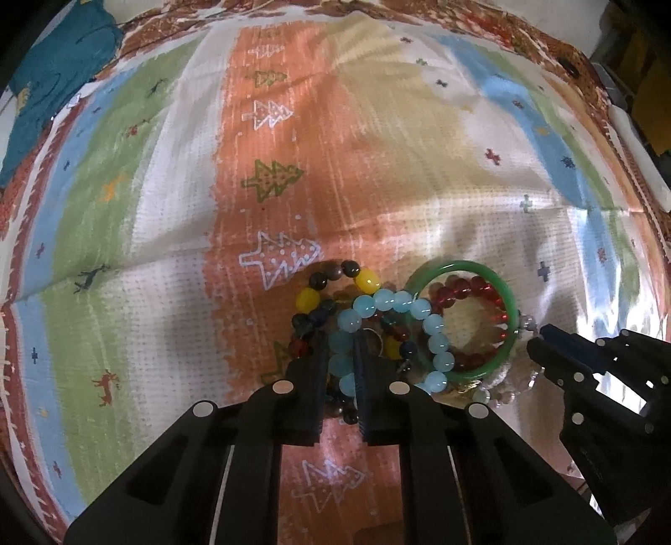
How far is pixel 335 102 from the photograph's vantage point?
0.186 m

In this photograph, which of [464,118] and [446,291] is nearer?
[446,291]

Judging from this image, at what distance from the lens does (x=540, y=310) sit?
149mm

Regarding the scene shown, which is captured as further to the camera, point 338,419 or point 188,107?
point 188,107

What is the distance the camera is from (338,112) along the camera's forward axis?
0.596 feet

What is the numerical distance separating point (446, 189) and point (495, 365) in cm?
11.5

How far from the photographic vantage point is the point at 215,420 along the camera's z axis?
63mm

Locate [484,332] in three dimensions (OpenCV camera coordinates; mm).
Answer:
(93, 36, 145)

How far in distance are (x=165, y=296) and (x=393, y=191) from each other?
0.496ft

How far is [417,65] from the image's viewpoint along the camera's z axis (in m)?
0.221

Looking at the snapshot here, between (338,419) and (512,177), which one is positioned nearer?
(338,419)

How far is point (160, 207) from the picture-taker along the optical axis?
14.4 cm

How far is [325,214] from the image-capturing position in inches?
5.93

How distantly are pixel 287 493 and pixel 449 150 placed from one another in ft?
0.859

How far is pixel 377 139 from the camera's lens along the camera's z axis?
17.4 cm

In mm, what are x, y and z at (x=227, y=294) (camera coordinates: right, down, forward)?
(-61, 10, 131)

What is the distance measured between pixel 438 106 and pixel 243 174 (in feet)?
0.620
